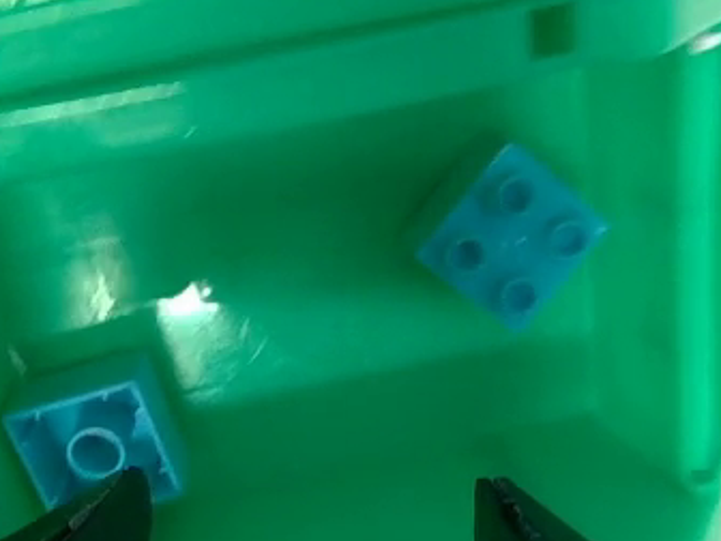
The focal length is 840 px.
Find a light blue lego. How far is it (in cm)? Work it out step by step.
Pixel: (513, 232)
Edges: (455, 289), (555, 176)
Apparent span = √((555 − 455)² + (289 − 176)²) = 151 px
Actual span ≈ 3.2 cm
Distance from the camera = focal length × actual span / apparent span = 840 × 3.2 / 151 = 17.8 cm
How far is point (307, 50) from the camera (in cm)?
11.0
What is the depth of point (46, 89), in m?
0.11
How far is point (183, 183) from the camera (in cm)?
19.2
